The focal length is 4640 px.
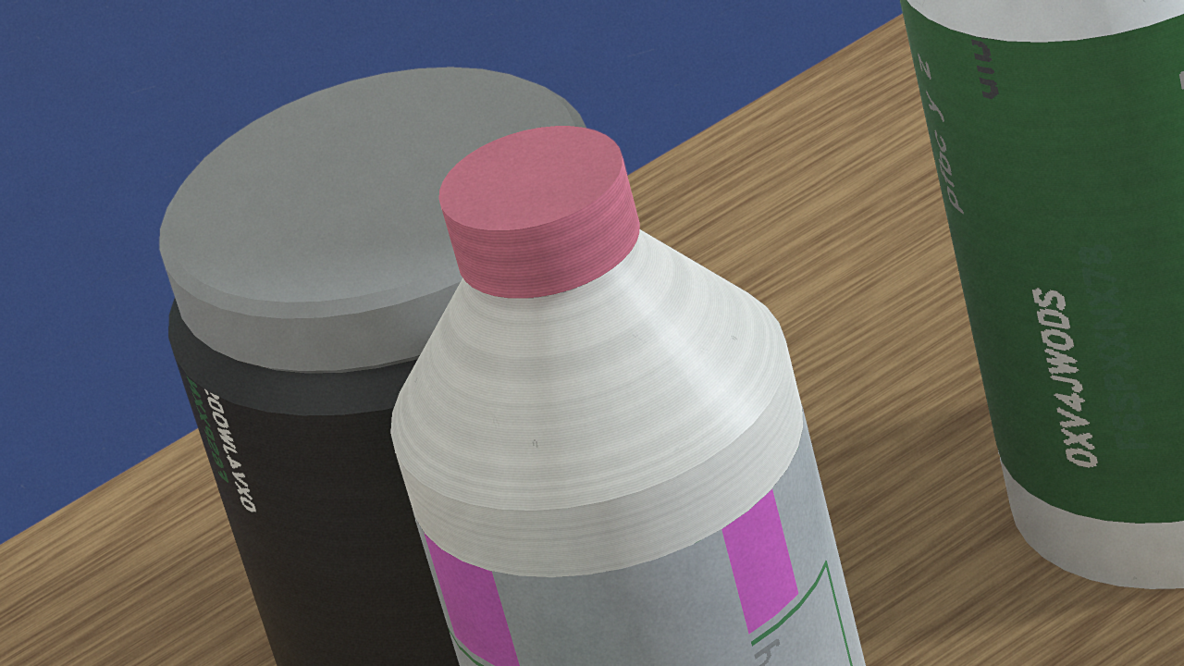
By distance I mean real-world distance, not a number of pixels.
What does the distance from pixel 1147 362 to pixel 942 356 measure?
0.109m

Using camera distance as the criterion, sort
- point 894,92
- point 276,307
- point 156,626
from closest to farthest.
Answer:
point 276,307 → point 156,626 → point 894,92

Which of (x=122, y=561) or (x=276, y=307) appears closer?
(x=276, y=307)

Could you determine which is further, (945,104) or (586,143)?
(945,104)

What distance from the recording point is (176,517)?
3.037 ft

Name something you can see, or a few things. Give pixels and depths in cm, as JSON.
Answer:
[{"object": "bottle", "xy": [610, 437], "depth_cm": 73.2}]

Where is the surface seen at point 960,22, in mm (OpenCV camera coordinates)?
(62, -52, 781)

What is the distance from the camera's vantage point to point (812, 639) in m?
0.765

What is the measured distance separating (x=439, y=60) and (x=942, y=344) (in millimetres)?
2209

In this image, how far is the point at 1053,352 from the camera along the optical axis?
2.669ft

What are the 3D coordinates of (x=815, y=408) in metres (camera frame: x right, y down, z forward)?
(0.044, 0.015, 0.907)

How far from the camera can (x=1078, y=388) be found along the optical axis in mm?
815

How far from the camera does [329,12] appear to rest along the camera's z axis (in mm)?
3201

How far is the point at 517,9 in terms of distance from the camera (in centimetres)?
314.4

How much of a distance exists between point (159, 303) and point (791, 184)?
6.494 feet

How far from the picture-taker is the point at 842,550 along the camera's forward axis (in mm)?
867

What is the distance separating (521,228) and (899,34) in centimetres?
30.8

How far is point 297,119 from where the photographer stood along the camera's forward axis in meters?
0.841
